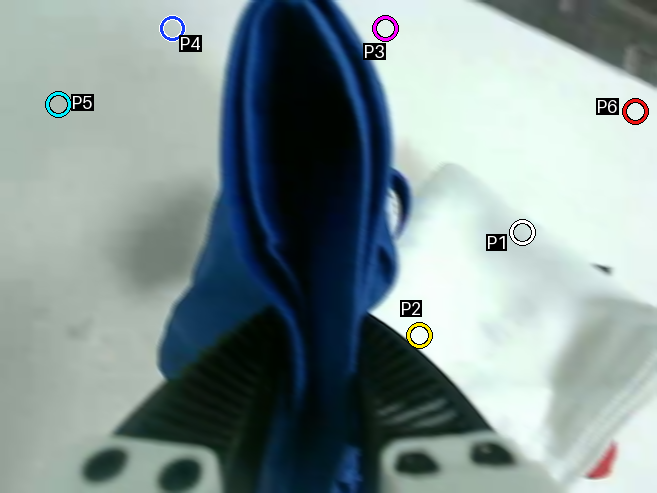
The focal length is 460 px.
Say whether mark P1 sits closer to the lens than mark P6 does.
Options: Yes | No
Yes
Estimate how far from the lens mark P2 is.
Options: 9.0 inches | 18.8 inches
9.0 inches
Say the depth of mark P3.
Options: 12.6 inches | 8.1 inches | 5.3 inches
12.6 inches
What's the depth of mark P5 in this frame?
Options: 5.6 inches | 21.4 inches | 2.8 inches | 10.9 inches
10.9 inches
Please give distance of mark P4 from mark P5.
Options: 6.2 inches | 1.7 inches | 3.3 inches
3.3 inches
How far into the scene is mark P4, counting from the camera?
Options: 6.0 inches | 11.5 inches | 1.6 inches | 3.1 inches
11.5 inches
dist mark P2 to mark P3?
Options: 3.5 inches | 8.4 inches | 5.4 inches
8.4 inches
